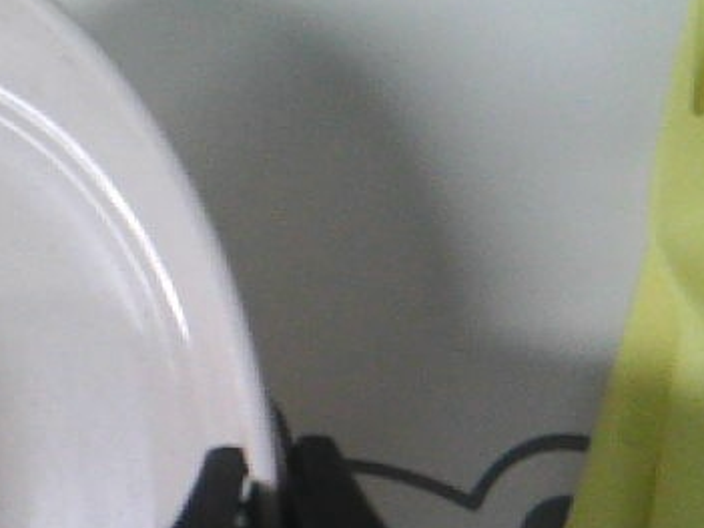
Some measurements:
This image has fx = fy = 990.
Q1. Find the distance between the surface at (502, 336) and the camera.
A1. 18.0 centimetres.

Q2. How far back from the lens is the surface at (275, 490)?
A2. 10.3 centimetres.

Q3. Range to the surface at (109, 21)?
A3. 23.7 centimetres.

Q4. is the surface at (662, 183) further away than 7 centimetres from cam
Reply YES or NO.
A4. YES.

